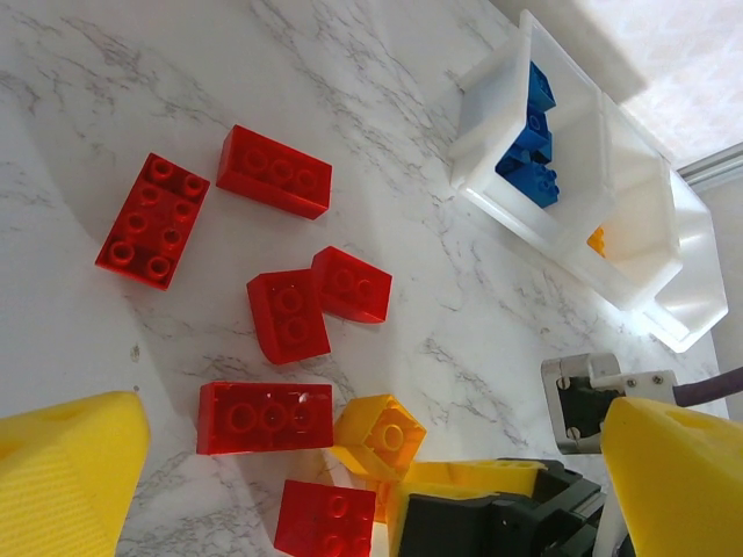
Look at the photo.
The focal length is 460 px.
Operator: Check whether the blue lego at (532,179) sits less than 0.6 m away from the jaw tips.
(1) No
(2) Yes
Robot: 2
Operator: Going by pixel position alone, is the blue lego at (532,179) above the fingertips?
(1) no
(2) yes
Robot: 2
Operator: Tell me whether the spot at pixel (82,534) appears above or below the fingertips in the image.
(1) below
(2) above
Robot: 1
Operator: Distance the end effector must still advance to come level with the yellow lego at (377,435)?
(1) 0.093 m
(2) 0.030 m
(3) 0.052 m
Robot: 1
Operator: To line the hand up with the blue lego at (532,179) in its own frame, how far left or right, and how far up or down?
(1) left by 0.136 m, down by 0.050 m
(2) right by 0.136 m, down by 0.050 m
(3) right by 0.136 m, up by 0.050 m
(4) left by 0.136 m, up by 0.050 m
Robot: 2
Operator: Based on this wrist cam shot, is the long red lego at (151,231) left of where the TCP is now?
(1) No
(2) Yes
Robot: 2
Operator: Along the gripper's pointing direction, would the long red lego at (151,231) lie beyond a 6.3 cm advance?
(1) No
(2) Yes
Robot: 2
